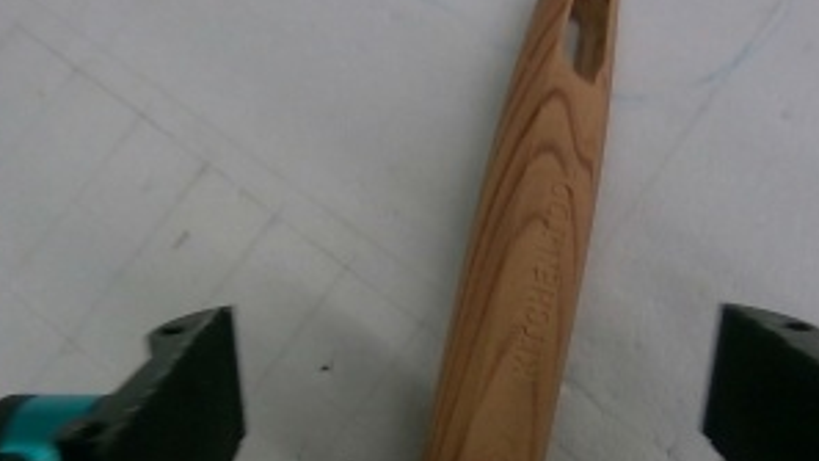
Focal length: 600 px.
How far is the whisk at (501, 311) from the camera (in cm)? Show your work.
Actual size ~ 2.1 cm
Endpoints: (456, 302), (573, 326)
Apparent size = sqrt((573 - 456)**2 + (326 - 302)**2) = 119 px
Depth = focal length * actual size / apparent size = 600 * 2.1 / 119 = 10.6 cm
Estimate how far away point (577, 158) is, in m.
0.107
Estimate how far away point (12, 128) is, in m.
0.133
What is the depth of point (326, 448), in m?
0.120
